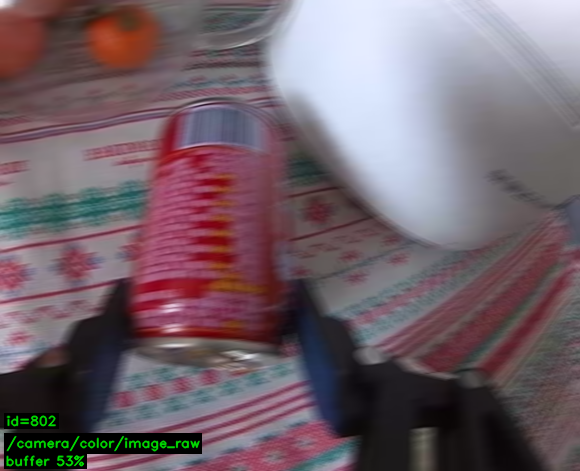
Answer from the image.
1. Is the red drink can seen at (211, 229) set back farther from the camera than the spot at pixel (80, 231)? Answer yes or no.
no
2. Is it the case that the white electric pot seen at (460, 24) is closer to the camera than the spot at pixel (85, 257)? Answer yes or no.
yes
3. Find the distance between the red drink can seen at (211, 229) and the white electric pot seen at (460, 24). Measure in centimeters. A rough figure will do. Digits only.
10
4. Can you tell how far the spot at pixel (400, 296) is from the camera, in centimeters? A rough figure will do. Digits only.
18
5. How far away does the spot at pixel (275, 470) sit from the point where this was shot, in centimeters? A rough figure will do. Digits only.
12
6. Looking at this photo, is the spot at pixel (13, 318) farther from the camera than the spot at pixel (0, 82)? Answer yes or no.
no
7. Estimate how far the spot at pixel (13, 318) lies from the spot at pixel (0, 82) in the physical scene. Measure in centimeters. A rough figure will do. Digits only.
12
